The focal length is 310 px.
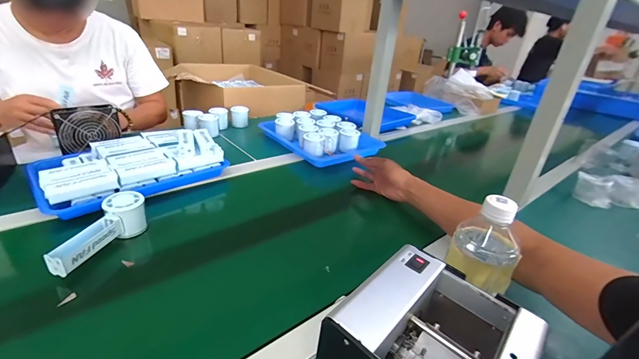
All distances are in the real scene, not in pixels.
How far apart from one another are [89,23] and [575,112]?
94.96 inches

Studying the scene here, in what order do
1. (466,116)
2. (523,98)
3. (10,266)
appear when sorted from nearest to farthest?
(10,266), (466,116), (523,98)

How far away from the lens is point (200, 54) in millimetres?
2244

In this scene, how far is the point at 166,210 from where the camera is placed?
658 millimetres

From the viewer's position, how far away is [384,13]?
2.796 ft

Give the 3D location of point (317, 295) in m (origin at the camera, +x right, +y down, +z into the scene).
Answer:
(-0.005, 0.274, 0.741)

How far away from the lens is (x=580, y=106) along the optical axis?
1866 mm

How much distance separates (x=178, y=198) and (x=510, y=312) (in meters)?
0.626

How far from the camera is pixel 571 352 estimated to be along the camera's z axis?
0.382 m

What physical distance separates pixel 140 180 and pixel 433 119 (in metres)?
1.059

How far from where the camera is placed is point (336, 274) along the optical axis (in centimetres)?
75.2

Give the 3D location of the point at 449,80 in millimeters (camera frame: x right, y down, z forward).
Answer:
(660, -506, 1580)

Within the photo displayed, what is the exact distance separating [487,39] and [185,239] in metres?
2.492

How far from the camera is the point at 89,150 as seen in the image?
2.239 feet

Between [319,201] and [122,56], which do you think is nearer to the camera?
[319,201]

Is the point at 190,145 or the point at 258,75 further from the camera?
the point at 258,75

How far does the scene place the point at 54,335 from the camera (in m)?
0.811

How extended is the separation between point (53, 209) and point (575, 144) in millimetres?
2567

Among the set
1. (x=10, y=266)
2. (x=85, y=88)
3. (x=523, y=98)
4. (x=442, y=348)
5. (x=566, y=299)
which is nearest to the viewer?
(x=442, y=348)

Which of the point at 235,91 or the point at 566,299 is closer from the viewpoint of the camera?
the point at 566,299

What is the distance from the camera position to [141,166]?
59.5cm

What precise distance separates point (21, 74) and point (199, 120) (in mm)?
473

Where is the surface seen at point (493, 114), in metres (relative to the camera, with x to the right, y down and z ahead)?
(0.915, -0.341, 1.639)
